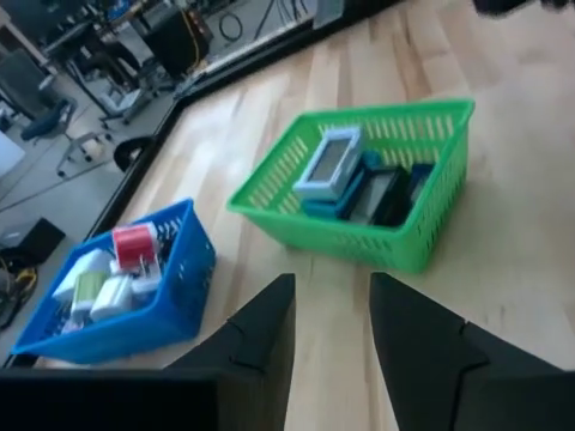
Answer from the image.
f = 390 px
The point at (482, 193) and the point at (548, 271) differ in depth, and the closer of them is the point at (548, 271).
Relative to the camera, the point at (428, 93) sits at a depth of 14 in.
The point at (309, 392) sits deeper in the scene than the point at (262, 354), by 6 in.
